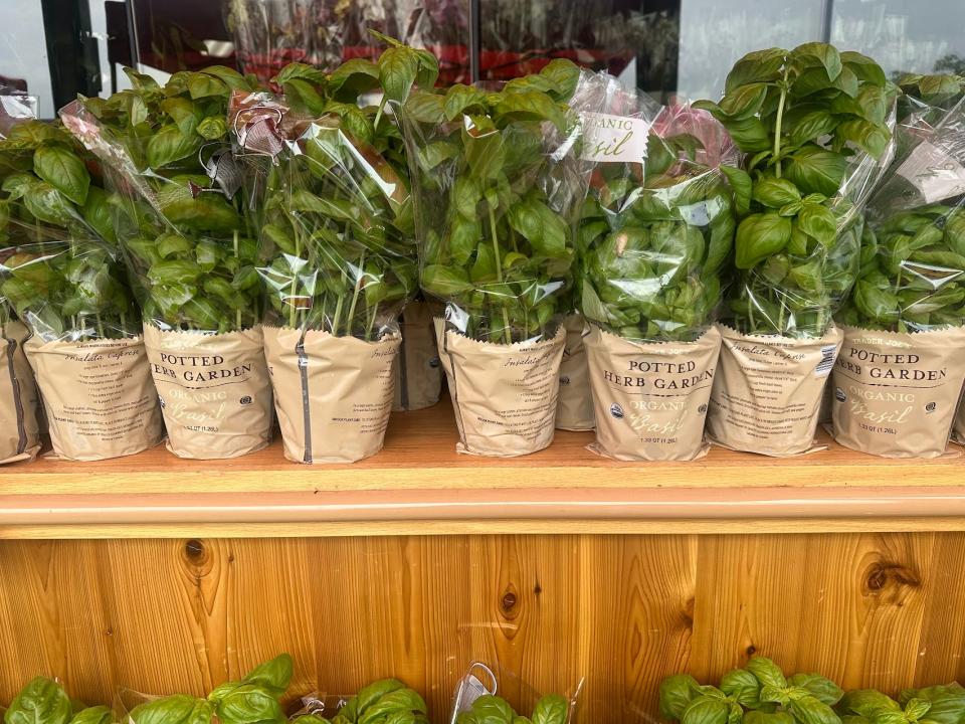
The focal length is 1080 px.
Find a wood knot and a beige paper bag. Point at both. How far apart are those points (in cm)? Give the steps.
Wood knot: at (890, 579), depth ≈ 114.5 cm
Beige paper bag: at (769, 391), depth ≈ 106.6 cm
Gap in the image plane ≈ 25.0 cm
Depth gap = 114.5 - 106.6 = 7.9 cm
Straight-line distance = sqrt(gap in the image plane^2 + depth gap^2) = sqrt(25.0^2 + 7.9^2) = 26.2 cm
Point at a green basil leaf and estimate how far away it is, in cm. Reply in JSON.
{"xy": [62, 172], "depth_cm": 104.6}
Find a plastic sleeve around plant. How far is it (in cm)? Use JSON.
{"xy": [498, 203], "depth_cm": 100.2}
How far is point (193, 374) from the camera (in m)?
1.063
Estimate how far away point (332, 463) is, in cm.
110.1
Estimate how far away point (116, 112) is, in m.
1.037
